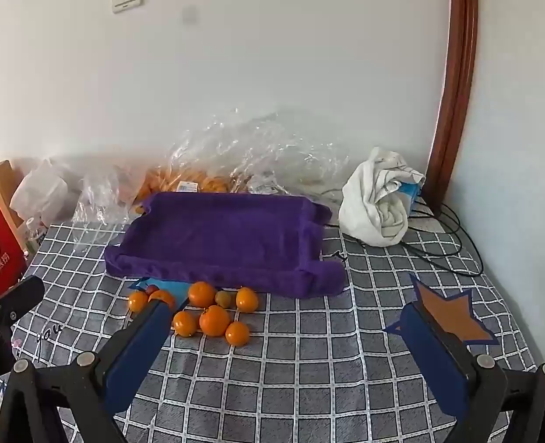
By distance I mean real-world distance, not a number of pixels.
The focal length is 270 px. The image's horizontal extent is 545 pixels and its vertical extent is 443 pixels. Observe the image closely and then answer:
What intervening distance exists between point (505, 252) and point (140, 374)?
60.2 centimetres

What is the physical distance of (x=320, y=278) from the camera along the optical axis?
1.241 ft

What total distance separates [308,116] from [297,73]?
108 millimetres

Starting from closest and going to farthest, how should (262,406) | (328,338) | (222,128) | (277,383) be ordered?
(262,406), (277,383), (328,338), (222,128)

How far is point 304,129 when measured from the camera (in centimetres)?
60.5

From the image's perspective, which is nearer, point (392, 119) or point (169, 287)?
point (169, 287)

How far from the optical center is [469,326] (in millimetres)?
308

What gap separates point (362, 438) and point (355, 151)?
1.854 ft

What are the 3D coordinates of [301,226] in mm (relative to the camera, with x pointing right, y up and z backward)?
(51, -10, -476)

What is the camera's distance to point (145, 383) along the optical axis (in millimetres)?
269

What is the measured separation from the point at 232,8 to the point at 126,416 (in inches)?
29.63

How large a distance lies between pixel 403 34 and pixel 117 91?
725mm

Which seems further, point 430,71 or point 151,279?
point 430,71

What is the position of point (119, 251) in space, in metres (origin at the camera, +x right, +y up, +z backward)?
(-0.262, -0.050, -0.407)

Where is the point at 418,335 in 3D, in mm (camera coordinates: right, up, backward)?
(57, -45, -88)

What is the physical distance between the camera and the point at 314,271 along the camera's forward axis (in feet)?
1.244

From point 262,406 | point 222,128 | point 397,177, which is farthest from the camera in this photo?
point 222,128

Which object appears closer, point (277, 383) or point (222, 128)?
point (277, 383)

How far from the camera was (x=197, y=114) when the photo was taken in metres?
0.603

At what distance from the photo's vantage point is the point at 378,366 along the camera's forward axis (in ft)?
0.925

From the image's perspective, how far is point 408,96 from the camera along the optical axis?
553 millimetres

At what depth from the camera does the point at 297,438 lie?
0.733 feet

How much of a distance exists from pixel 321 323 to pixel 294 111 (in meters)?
0.469
